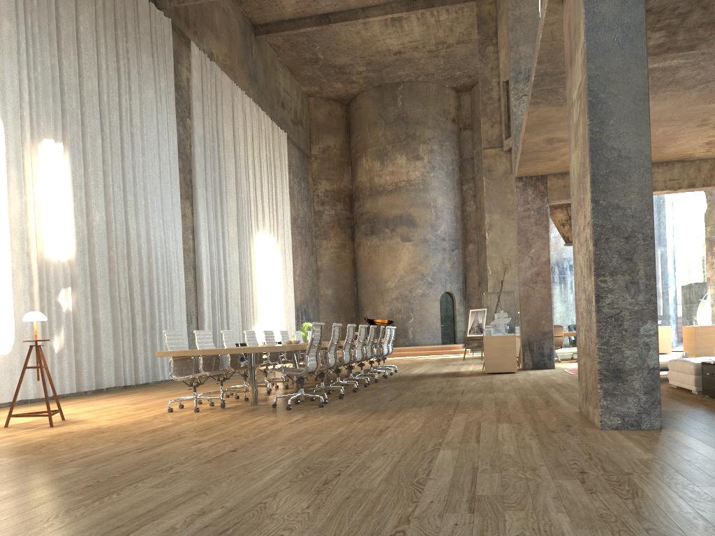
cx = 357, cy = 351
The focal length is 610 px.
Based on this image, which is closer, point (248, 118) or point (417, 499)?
point (417, 499)

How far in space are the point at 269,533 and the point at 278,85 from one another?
23.4m

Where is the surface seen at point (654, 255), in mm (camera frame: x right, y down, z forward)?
(2256, -728, 4659)

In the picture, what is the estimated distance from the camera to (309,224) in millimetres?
26427

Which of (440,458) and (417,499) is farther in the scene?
(440,458)

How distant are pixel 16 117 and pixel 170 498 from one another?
355 inches

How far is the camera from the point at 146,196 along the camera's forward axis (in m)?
13.3

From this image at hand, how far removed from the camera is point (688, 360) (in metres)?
7.10

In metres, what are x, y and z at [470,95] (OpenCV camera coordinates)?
(5.05, -11.36, 27.33)

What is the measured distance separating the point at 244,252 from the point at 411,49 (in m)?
10.9

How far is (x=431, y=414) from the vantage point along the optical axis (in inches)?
245

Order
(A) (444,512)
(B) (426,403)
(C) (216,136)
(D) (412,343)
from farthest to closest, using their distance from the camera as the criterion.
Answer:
(D) (412,343), (C) (216,136), (B) (426,403), (A) (444,512)

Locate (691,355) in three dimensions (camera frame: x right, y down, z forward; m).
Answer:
(6.47, 0.09, 11.89)

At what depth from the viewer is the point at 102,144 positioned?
39.3 feet

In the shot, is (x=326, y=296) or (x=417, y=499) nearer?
(x=417, y=499)

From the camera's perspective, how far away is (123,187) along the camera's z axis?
12613 millimetres

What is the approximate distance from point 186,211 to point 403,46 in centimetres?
1229

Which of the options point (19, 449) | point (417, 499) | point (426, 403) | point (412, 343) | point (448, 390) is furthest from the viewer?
point (412, 343)

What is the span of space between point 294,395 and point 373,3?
55.9ft

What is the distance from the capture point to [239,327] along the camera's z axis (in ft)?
59.4

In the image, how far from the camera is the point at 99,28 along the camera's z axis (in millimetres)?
11915

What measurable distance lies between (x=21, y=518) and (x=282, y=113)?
2272 centimetres

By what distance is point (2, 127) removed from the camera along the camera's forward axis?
9.40 m
